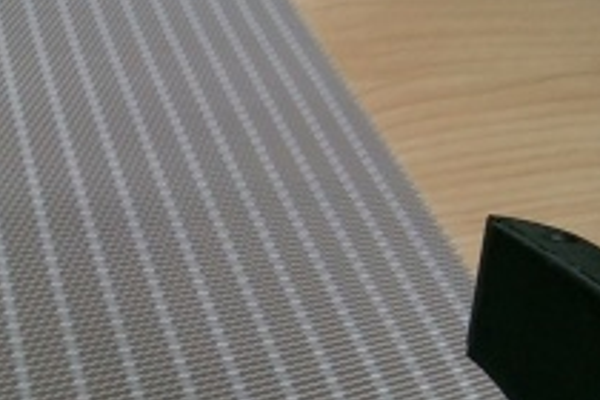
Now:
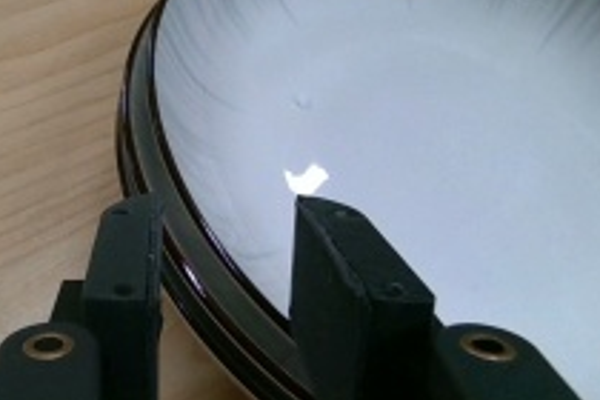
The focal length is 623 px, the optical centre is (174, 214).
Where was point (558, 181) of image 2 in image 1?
out of view
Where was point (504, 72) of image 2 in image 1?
out of view
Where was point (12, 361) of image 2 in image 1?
on the gripper
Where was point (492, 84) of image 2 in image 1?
out of view
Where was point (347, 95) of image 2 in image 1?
out of view
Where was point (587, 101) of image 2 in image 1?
out of view
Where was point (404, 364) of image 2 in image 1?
on the gripper
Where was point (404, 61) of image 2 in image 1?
out of view
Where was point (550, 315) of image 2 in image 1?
out of view
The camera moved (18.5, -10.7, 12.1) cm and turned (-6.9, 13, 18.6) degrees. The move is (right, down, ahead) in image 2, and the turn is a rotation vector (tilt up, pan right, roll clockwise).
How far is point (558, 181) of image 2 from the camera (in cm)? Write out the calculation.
In image 1: out of view, so can't triangulate
Estimated depth ~ 18.0 cm
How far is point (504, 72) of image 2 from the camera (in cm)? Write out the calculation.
In image 1: out of view, so can't triangulate
Estimated depth ~ 19.9 cm
